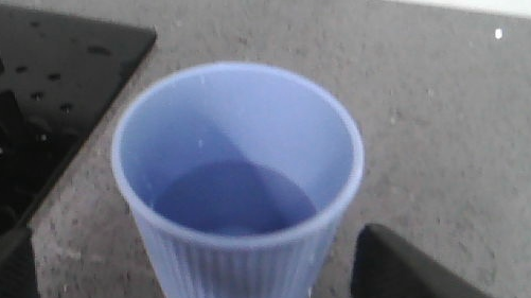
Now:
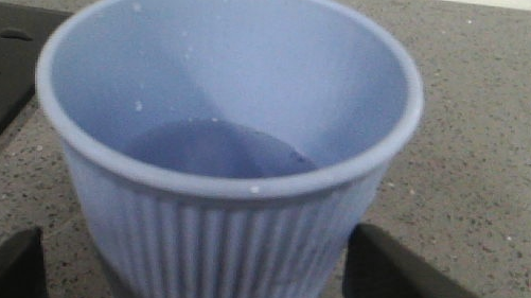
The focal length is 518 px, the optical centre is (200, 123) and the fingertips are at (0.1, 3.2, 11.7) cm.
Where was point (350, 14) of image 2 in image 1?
[325, 97]
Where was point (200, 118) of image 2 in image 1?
[232, 159]
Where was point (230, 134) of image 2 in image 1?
[253, 173]
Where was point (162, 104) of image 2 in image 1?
[203, 149]
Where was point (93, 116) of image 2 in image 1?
[151, 161]
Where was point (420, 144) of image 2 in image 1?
[426, 155]
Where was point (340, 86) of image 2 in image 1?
[319, 145]
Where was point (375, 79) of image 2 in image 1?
[339, 143]
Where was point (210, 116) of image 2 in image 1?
[238, 157]
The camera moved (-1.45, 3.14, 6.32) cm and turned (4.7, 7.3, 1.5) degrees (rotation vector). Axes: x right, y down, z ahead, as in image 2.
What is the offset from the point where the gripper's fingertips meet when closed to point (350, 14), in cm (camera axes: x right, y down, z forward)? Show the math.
Same point in image 1: (325, 97)
Lens distortion: small
Without the rotation = (325, 97) rotated by (-4.7, -7.3, -1.5) degrees = (257, 137)
Disparity in y = 137 - 14 = 123 px
Pixels from centre = 137 - 123 = 14 px
Depth = (focal length · move down - pixels from centre · move ahead) / disparity = (518 · 3.14 - 14 · 6.32) / 123 = (1626.52 - 88.48) / 123 = 1538.04 / 123 = 12.5 cm
Right of the camera = (x - centre x) · depth / focal length = (350 - 200) · 12.5 / 518 = 3.6 cm
Down from the camera = (y - centre y) · depth / focal length = (14 - 123) · 12.5 / 518 = -2.6 cm
Offset = (right, down, depth) - fingertips = (3.6, -2.6, 12.5) - (0.1, 3.2, 11.7) = (3.5, -5.8, 0.8) cm
Between the fingers? no
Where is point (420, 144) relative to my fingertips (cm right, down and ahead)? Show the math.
Same point in image 1: (426, 155)
Lens distortion: small
Without the rotation = (426, 155) rotated by (-4.7, -7.3, -1.5) degrees = (354, 191)
Disparity in x = 354 - 420 = -66 px
Pixels from centre = 354 - 200 = 154 px
Depth = (focal length · move right - pixels from centre · move ahead) / disparity = (518 · (-1.45) - 154 · 6.32) / (-66) = (-751.1 - 973.28) / (-66) = -1724.38 / (-66) = 26.1 cm
Right of the camera = (x - centre x) · depth / focal length = (420 - 200) · 26.1 / 518 = 11.1 cm
Down from the camera = (y - centre y) · depth / focal length = (144 - 123) · 26.1 / 518 = 1.1 cm
Offset = (right, down, depth) - fingertips = (11.1, 1.1, 26.1) - (0.1, 3.2, 11.7) = (11.0, -2.1, 14.4) cm
Between the fingers? no
